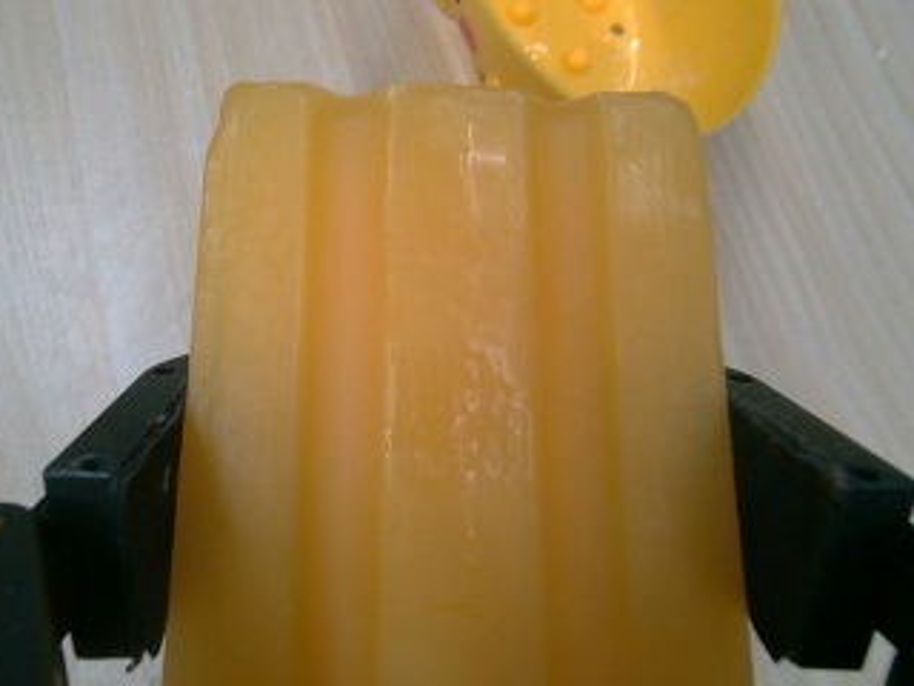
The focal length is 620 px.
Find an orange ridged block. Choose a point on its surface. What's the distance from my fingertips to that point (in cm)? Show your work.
Where the fingertips would meet: at (428, 378), depth: about 11.2 cm
Orange ridged block: at (458, 518), depth: about 7.3 cm
Ahead = object depth - fingertip depth = 7.3 - 11.2 = -3.9 cm
Right of the fingertips: about 0.1 cm
Down from the fingertips: about 1.4 cm
Straight-line distance = sqrt(ahead^2 + right^2 + down^2) = sqrt((-3.9)^2 + 0.1^2 + 1.4^2) = 4.1 cm
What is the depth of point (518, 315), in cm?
7.8
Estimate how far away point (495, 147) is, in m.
0.083
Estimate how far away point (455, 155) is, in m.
0.083
